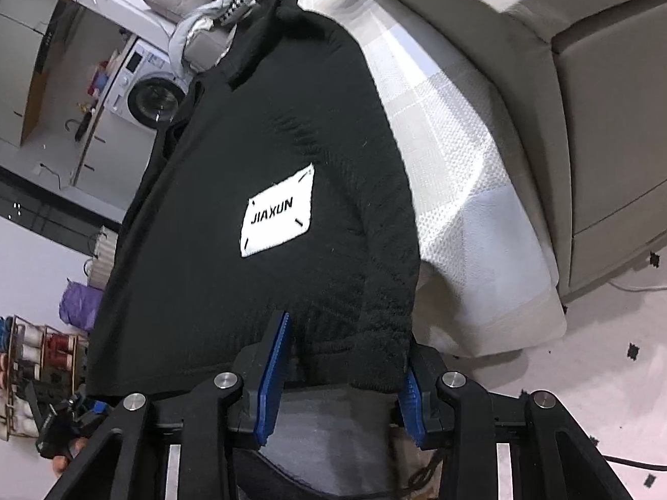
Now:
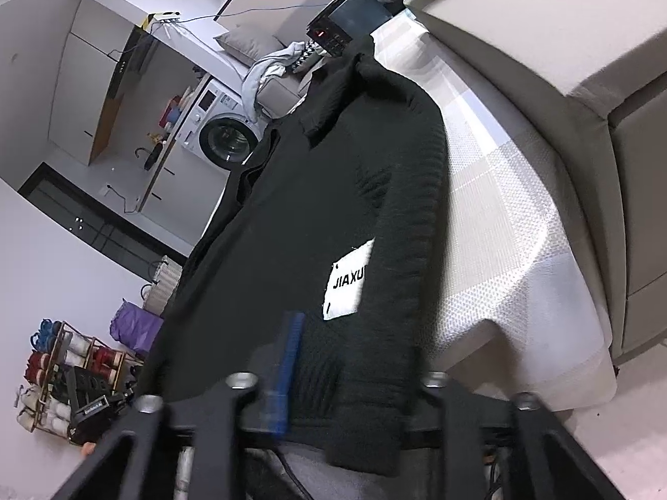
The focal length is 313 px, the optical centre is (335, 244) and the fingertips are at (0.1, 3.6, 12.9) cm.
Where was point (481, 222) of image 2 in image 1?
[409, 155]
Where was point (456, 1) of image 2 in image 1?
out of view
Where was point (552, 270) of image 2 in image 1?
[490, 204]
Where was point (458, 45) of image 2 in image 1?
out of view
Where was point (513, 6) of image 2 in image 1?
out of view
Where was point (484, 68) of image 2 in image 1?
[414, 3]
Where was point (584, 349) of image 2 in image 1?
[529, 288]
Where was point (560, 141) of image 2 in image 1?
[495, 70]
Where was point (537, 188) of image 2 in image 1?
[470, 118]
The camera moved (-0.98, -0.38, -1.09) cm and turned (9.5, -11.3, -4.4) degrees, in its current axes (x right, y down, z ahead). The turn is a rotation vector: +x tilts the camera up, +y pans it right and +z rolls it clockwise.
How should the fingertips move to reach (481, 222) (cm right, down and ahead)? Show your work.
In image 1: (409, 155)
Lens distortion: small
Corrected for the turn = (409, 155) rotated by (-9.5, 11.3, 4.4) degrees = (480, 213)
Shift in y = 213 - 222 = -9 px, too small to triangulate
Depth by eye ~ 14.2 cm
Right of the camera ~ 7.2 cm
Down from the camera ~ -1.1 cm
From the fingertips = (right, down, depth) - fingertips = (7.2, -1.1, 14.2) - (0.1, 3.6, 12.9) = (7.1, -4.7, 1.3) cm
Between the fingers? no
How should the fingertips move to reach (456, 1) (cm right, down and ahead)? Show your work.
In image 1: out of view, so can't triangulate
Depth by eye ~ 18.1 cm
Right of the camera ~ 9.8 cm
Down from the camera ~ -19.7 cm
From the fingertips = (right, down, depth) - fingertips = (9.8, -19.7, 18.1) - (0.1, 3.6, 12.9) = (9.7, -23.3, 5.2) cm
Between the fingers? no
